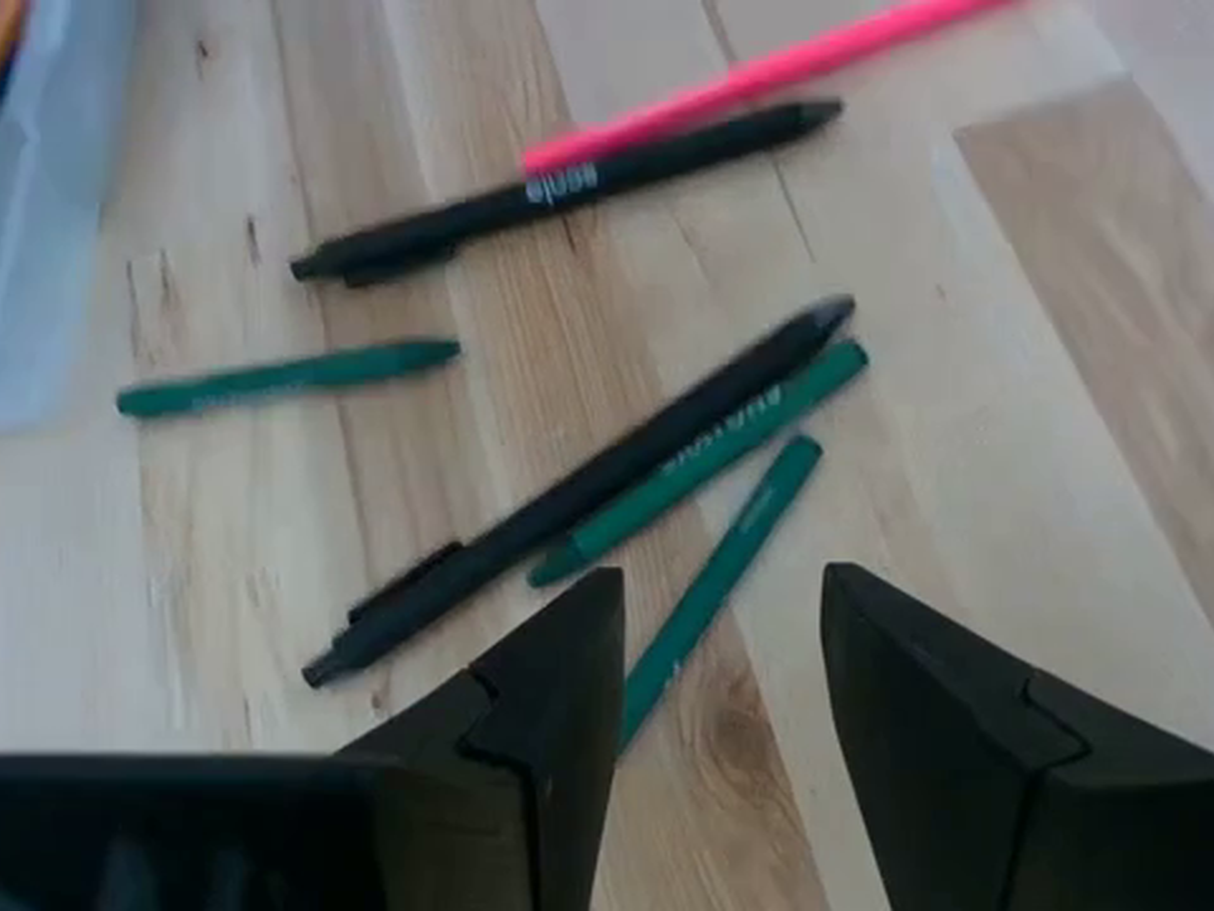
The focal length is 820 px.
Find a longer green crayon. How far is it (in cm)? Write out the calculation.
Location: (790, 401)
Edge pixels: (530, 583), (860, 350)
Size in the image = √((860 - 530)² + (583 - 350)²) = 404 px
Actual size ≈ 8.8 cm
Distance from the camera = focal length × actual size / size in the image = 820 × 8.8 / 404 = 17.9 cm
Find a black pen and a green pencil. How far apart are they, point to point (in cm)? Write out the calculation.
Black pen: at (413, 241), depth ≈ 20.7 cm
Green pencil: at (362, 365), depth ≈ 19.9 cm
Difference in the image plane ≈ 3.4 cm
Depth difference = 20.7 - 19.9 = 0.8 cm
Total distance = √(difference in the image plane² + depth difference²) = √(3.4² + 0.8²) = 3.5 cm
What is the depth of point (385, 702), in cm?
17.5
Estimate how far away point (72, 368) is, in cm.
21.7
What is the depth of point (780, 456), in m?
0.177
